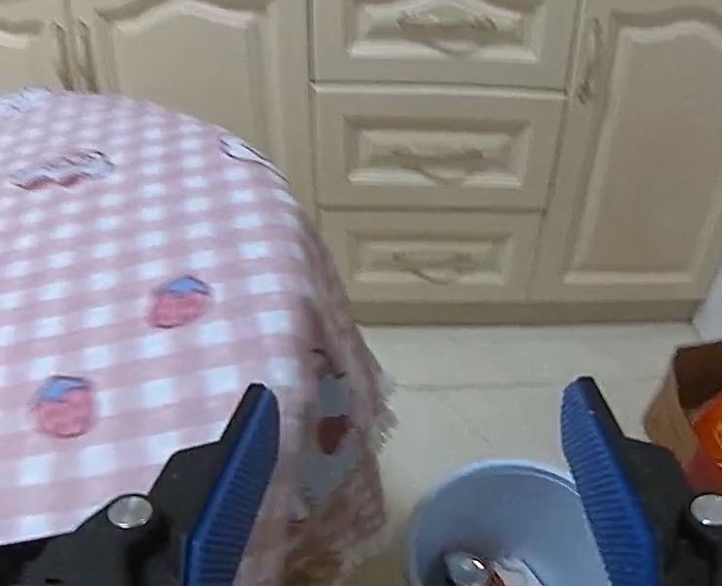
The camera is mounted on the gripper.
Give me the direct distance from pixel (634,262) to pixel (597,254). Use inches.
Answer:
3.4 inches
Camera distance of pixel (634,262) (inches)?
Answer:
42.6 inches
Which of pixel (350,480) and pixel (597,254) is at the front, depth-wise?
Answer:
pixel (350,480)
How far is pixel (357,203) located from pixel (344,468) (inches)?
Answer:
30.3 inches
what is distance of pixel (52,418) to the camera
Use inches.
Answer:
7.5 inches
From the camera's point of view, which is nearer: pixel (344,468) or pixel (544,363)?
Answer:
pixel (344,468)
